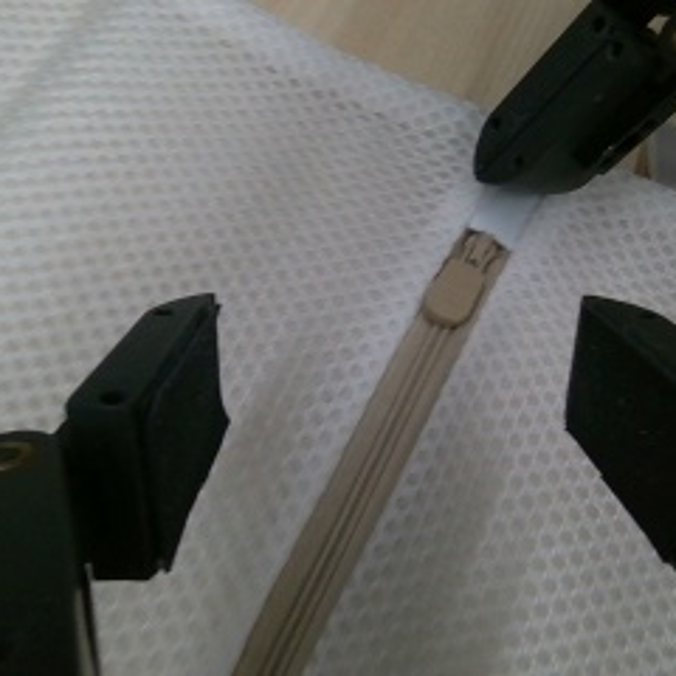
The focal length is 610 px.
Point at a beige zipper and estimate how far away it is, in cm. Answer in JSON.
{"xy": [364, 477], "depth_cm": 13.2}
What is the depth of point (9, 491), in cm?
6.3
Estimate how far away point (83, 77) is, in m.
0.16
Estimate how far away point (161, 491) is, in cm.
7.5
